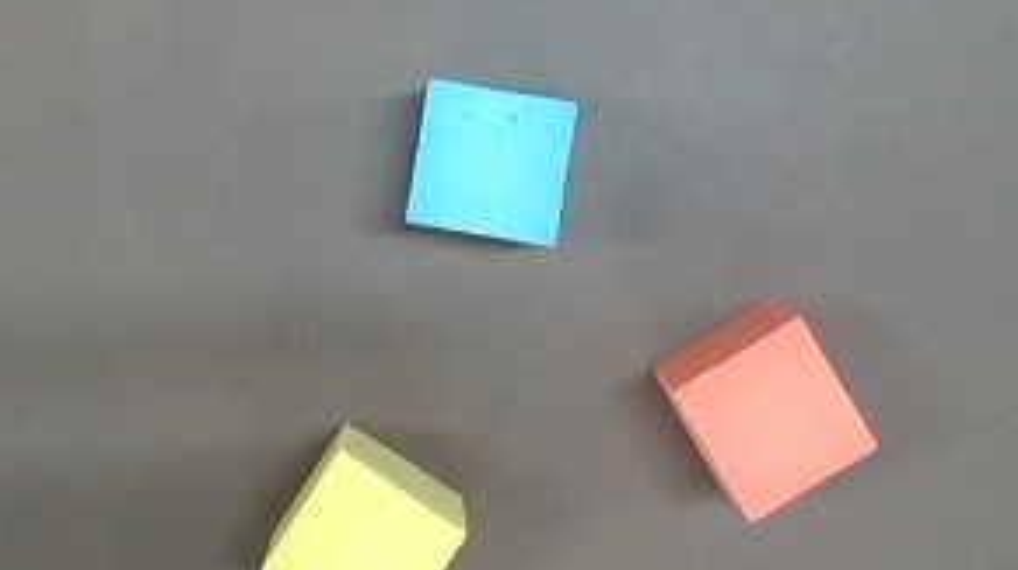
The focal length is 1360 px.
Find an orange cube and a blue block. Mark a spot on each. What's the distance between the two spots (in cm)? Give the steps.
Orange cube: at (764, 400), depth ≈ 54.8 cm
Blue block: at (491, 173), depth ≈ 54.4 cm
Difference across the image ≈ 14.4 cm
Depth difference = 54.8 − 54.4 = 0.4 cm
Distance = √(difference across the image² + depth difference²) = √(14.4² + 0.4²) = 14.4 cm
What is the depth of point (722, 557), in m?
0.60
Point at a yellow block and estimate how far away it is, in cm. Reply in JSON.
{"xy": [372, 529], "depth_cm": 54.3}
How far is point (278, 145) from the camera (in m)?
0.60
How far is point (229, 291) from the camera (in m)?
0.60
